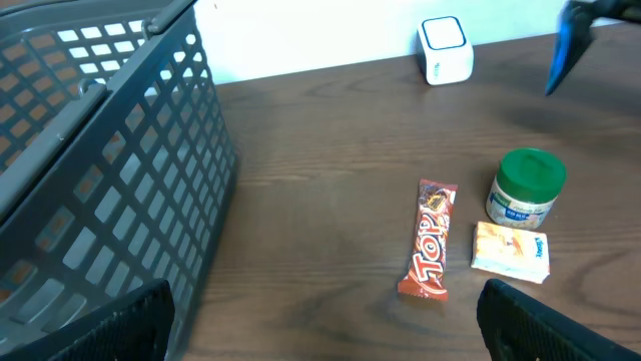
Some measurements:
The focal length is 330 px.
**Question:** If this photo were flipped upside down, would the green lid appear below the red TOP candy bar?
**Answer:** yes

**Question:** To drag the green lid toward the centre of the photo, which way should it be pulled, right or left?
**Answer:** left

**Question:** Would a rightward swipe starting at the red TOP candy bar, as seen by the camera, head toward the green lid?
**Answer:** yes

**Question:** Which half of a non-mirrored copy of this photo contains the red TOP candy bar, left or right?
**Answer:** right

